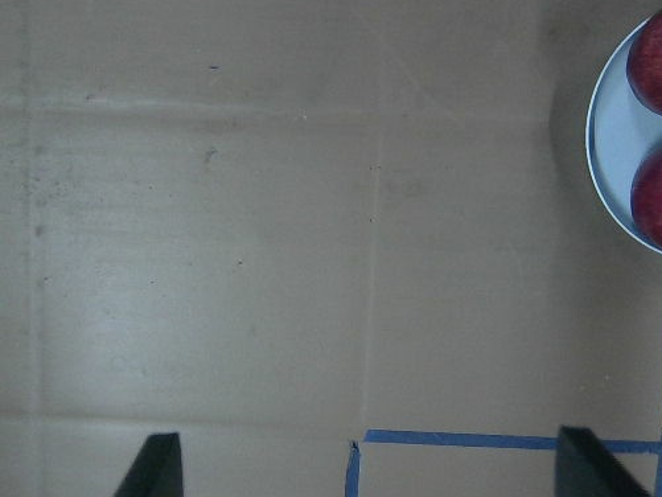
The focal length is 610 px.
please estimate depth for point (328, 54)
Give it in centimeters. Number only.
42.9
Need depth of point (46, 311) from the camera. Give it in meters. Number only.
0.454
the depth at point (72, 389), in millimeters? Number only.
464
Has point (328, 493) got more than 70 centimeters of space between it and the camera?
No
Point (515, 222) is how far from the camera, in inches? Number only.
17.7
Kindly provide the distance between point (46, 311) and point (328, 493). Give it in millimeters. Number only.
254
